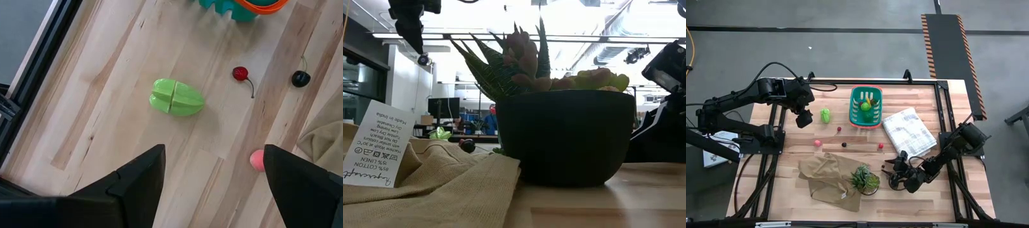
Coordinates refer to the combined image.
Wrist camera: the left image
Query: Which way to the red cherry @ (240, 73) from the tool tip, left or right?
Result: right
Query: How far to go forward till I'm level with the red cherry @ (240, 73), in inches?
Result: 8.8 inches
